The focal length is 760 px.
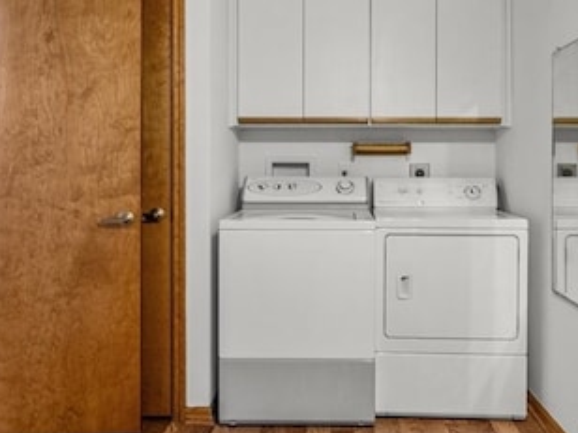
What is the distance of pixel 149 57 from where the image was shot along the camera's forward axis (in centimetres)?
336

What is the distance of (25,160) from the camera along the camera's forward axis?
123 inches

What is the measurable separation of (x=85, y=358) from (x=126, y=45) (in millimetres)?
1276

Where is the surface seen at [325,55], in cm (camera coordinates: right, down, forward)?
(19, -83, 387)

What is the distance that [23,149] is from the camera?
3129 millimetres

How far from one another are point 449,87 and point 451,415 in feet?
5.33

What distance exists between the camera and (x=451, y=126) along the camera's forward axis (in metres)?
3.95

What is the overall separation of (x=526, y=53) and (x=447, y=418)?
173 cm

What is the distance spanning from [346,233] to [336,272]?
18cm

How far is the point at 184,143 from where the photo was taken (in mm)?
3353

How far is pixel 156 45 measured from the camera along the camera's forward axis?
3.35m

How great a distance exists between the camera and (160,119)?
338 centimetres

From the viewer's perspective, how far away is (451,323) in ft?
11.0

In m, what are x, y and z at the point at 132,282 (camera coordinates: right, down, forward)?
(-0.63, 0.26, 3.17)

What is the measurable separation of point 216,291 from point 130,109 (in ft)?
2.99

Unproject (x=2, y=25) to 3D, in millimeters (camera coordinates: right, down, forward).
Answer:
(-1131, -763, 3105)

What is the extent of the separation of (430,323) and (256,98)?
4.73 ft

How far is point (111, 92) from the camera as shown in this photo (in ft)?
10.2
